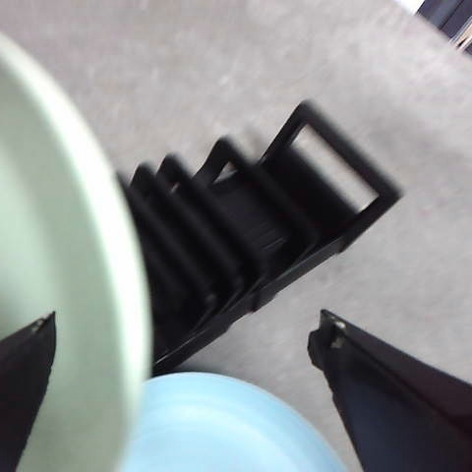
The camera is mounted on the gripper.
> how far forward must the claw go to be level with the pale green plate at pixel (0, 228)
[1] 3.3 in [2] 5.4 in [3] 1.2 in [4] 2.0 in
[1]
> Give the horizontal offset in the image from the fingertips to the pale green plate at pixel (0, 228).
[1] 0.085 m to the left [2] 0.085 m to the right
[1]
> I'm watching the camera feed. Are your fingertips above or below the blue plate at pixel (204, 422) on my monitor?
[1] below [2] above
[2]
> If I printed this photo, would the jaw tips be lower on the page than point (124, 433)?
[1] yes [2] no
[2]
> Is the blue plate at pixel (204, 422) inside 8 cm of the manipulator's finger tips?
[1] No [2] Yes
[1]
